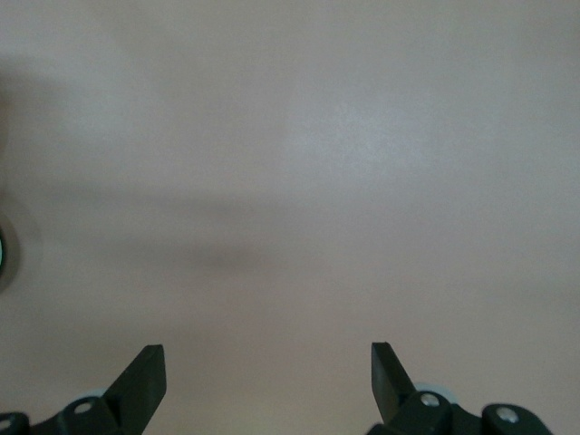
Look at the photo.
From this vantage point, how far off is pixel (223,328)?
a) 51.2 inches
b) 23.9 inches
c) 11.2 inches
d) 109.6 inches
b
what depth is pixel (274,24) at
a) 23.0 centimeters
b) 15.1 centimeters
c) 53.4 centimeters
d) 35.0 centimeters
c
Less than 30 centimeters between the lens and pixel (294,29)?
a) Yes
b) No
b
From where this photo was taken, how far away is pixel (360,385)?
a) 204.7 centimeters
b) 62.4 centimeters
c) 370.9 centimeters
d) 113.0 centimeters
b
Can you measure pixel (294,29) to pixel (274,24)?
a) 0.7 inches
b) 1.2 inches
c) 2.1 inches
b
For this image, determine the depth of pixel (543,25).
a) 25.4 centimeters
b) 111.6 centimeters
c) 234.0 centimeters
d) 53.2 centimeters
d
